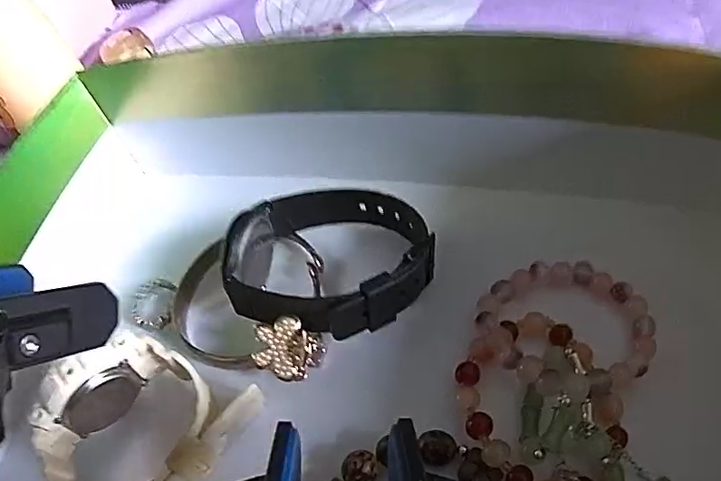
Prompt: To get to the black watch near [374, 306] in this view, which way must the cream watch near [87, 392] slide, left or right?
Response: right

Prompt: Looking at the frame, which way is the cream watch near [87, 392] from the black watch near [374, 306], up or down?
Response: down

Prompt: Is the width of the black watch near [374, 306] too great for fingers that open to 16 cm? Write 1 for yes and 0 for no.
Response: 0

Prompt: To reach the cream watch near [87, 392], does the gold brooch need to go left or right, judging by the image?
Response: left

